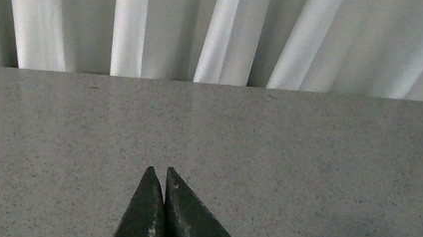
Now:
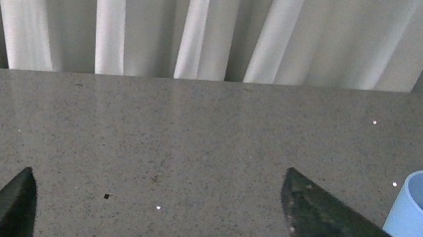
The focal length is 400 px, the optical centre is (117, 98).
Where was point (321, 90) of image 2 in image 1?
[349, 98]
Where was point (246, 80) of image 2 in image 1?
[271, 85]
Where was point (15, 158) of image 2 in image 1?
[30, 172]
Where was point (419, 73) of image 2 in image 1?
out of view
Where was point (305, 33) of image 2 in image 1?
[337, 38]
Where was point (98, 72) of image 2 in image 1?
[114, 73]
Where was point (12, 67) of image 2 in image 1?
[22, 66]
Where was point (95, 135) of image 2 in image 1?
[114, 147]
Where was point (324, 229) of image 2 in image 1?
on the gripper
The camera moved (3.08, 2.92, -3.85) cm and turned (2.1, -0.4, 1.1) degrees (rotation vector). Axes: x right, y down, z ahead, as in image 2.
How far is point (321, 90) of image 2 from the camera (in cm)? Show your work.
Match in image 1: (349, 98)
Lens distortion: small
Corrected for the turn = (349, 98) rotated by (-2.1, 0.4, -1.1) degrees = (353, 108)
Disparity in x = 353 - 321 = 32 px
Pixels from centre = 353 - 117 = 236 px
Depth = (focal length * move right - pixels from centre * move ahead) / disparity = (400 * 3.08 - 236 * (-3.85)) / 32 = (1232 - (-908.6)) / 32 = 2140.6 / 32 = 66.9 cm
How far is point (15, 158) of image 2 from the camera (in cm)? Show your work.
Match in image 1: (30, 172)
Lens distortion: small
Corrected for the turn = (30, 172) rotated by (-2.1, 0.4, -1.1) degrees = (34, 189)
Disparity in y = 189 - 158 = 31 px
Pixels from centre = 189 - 98 = 91 px
Depth = (focal length * move down - pixels from centre * move ahead) / disparity = (400 * 2.92 - 91 * (-3.85)) / 31 = (1168 - (-350.35)) / 31 = 1518.35 / 31 = 49.0 cm
